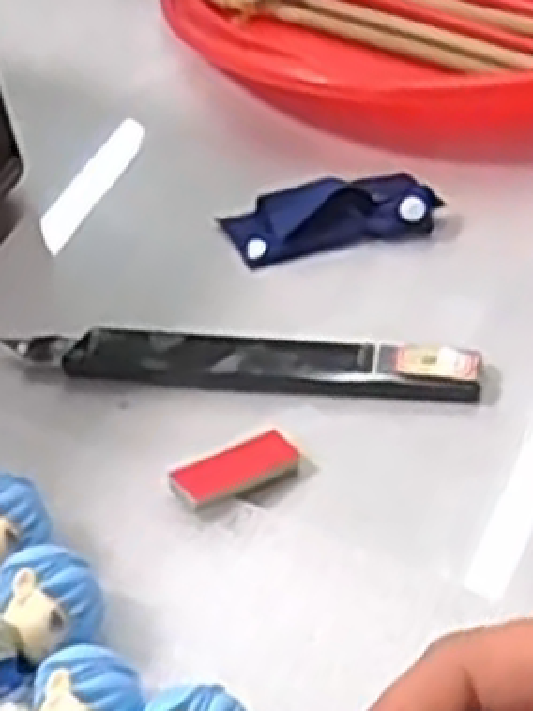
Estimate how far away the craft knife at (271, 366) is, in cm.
40.1
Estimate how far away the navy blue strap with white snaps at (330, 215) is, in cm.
43.9
